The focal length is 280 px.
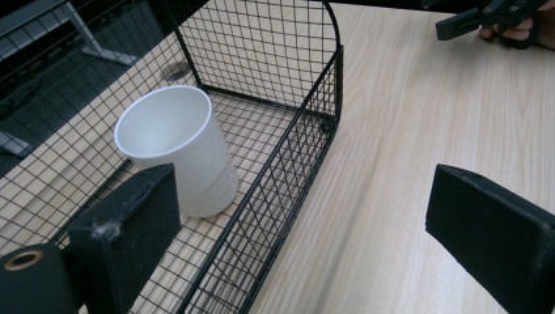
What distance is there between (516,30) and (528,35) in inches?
0.69

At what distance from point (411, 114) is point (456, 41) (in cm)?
16.6

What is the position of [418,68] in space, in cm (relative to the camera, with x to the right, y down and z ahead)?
(18.6, -11.5, 36.8)

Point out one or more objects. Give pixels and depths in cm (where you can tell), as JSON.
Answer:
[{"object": "cup", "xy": [179, 148], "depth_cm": 18.3}, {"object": "wire wall", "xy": [288, 162]}]

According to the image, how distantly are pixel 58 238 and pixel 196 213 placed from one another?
0.15m

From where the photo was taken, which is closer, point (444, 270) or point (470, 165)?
point (444, 270)

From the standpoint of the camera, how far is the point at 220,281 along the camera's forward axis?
23.5cm

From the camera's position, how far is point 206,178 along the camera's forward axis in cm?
21.9

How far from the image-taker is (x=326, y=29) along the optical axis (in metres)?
0.46

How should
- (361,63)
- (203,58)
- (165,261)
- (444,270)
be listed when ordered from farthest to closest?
(203,58) → (361,63) → (165,261) → (444,270)

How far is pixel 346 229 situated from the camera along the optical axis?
249mm

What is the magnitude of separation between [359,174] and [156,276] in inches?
8.20

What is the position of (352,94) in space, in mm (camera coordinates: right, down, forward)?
(96, -77, 354)

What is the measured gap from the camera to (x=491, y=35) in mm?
384

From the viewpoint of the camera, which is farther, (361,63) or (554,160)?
(361,63)

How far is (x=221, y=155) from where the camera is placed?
224 mm

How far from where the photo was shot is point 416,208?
25.3 centimetres

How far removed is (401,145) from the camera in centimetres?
29.6
